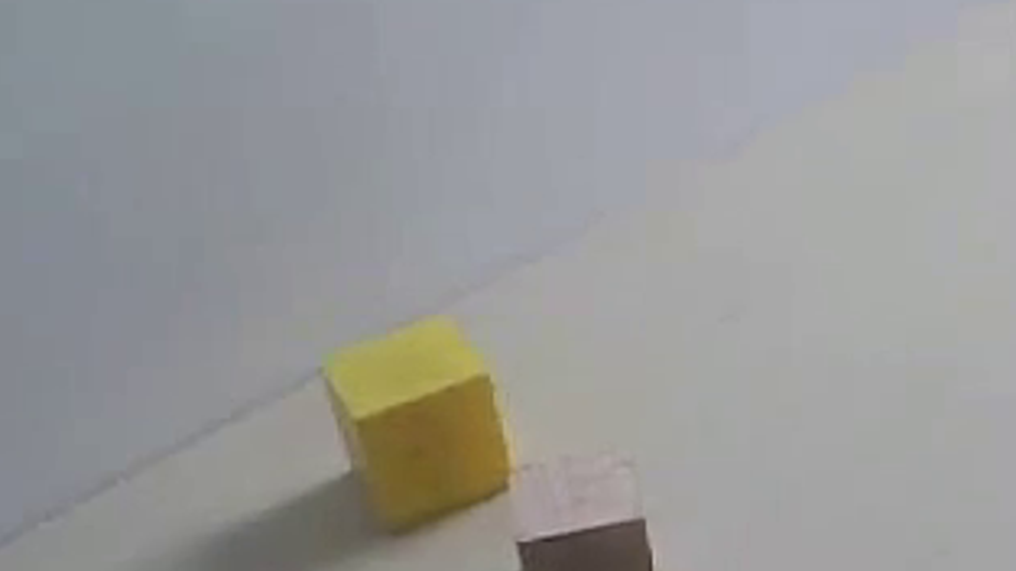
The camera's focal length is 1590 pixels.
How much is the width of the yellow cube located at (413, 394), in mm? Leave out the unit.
63

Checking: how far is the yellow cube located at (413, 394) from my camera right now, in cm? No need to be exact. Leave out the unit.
66

